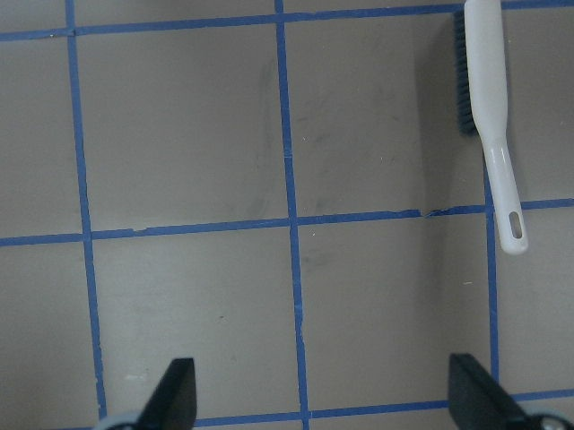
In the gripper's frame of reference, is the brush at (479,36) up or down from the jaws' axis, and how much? up 8.7 inches
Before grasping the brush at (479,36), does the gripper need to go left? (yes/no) no
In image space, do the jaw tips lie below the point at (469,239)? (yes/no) yes
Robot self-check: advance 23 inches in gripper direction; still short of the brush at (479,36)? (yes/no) no
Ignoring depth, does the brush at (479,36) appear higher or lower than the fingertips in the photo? higher
